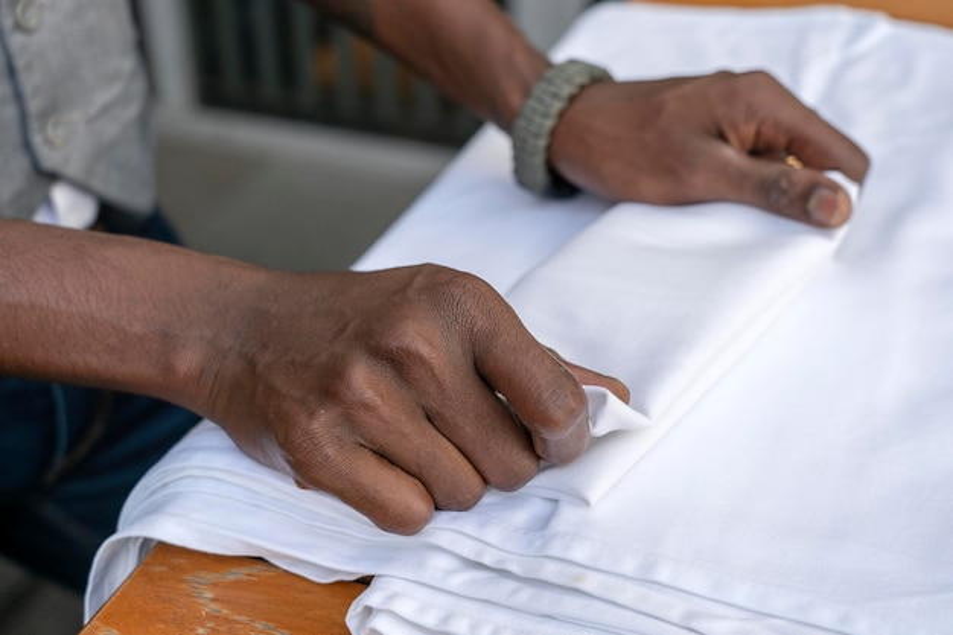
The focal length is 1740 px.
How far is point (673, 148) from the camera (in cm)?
83.3
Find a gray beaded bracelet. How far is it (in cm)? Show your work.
Location: (544, 124)
Endpoints: (527, 188), (570, 60)
Apparent size = √((570 - 527)² + (188 - 60)²) = 135 px
True size ≈ 6.8 cm
Depth = focal length × true size / apparent size = 1740 × 6.8 / 135 = 87.6 cm
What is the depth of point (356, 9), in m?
0.972
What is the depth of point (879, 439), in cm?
69.8
